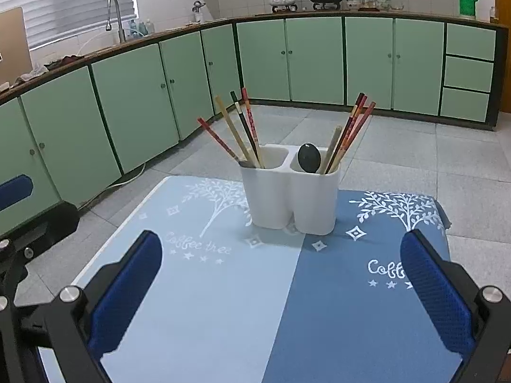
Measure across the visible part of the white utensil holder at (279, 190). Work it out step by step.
Real span ≈ 14.3 cm
Edge pixels: (243, 183), (337, 194)
Span in the image = √((337 − 243)² + (194 − 183)²) = 95 px
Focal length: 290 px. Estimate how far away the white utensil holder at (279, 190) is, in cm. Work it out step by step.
Distance from the camera = focal length × real span ÷ span in the image = 290 × 14.3 ÷ 95 = 43.7 cm
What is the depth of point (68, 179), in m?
1.234
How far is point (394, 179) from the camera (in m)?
1.432
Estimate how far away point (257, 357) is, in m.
0.282
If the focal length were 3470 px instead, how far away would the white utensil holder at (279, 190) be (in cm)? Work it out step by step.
Distance from the camera = focal length × real span ÷ span in the image = 3470 × 14.3 ÷ 95 = 522.3 cm
